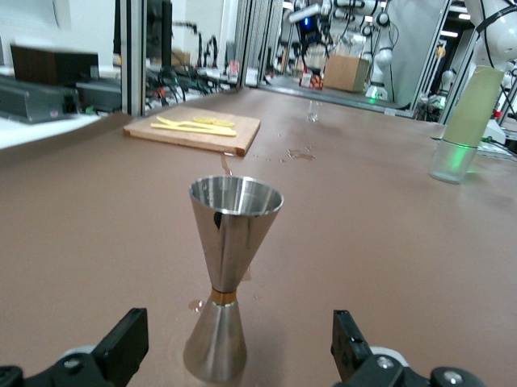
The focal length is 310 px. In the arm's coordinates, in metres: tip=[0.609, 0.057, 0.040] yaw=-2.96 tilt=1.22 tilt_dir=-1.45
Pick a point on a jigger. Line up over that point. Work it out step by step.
Jigger: at (208, 354)
Spot straight below the gripper: (232, 379)
Gap right in the image ~ -0.016 m
Gap up in the image ~ 0.009 m
Image right, in the arm's axes = (cos(yaw), sin(yaw)) = (cos(-2.96), sin(-2.96)) = (-0.984, -0.181)
Image up, in the arm's axes = (-sin(yaw), cos(yaw)) = (0.181, -0.984)
Move = gap right * image right + gap up * image up = -0.016 * (-0.984, -0.181) + 0.009 * (0.181, -0.984) = (0.017, -0.006) m
New position = tip + move = (0.609, 0.057) + (0.017, -0.006) = (0.626, 0.051) m
Length of the move = sqrt(0.017**2 + (-0.006)**2) = 0.018 m
Lined up to begin with (within 0.02 m)? 0.018 < 0.02, so yes
